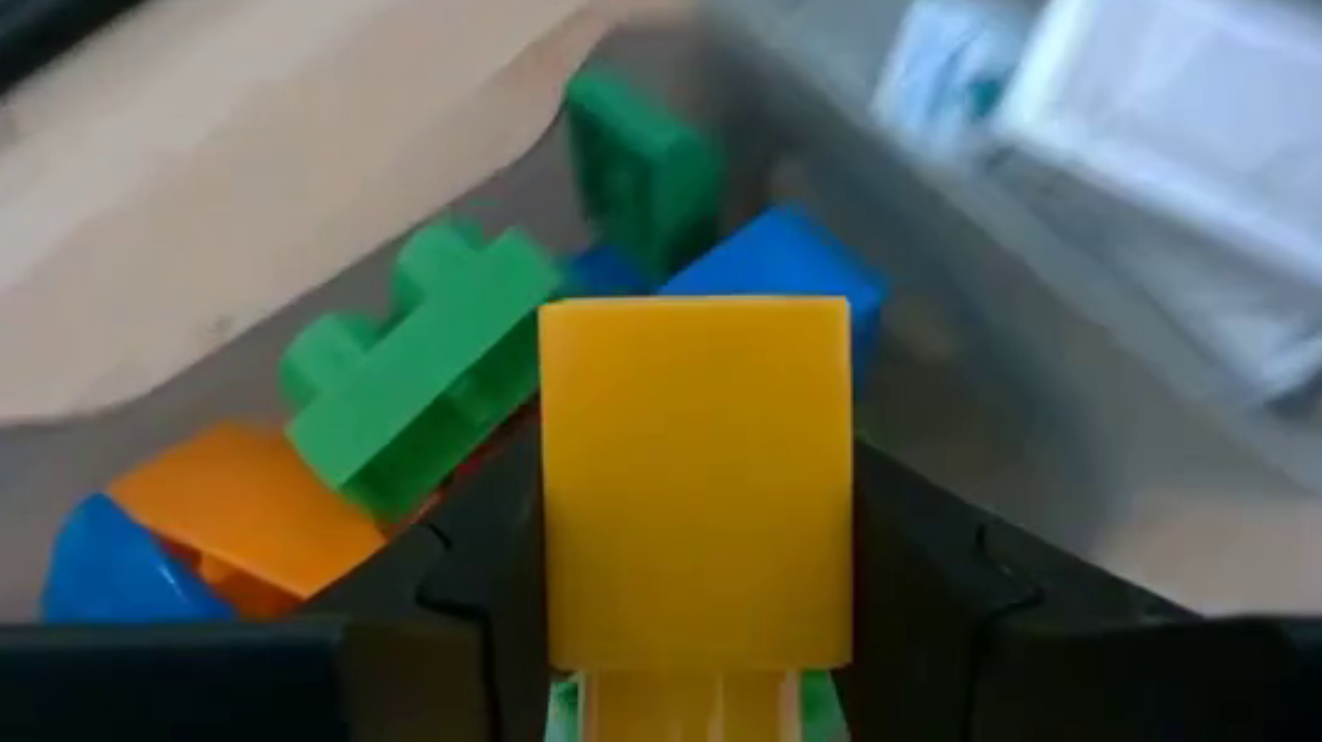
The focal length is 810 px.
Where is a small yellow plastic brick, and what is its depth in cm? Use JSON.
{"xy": [695, 383], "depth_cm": 8.5}
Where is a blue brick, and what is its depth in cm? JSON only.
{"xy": [777, 259], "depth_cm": 17.0}
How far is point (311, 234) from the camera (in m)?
0.256
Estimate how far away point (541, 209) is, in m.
0.253
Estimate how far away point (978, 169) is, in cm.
20.3
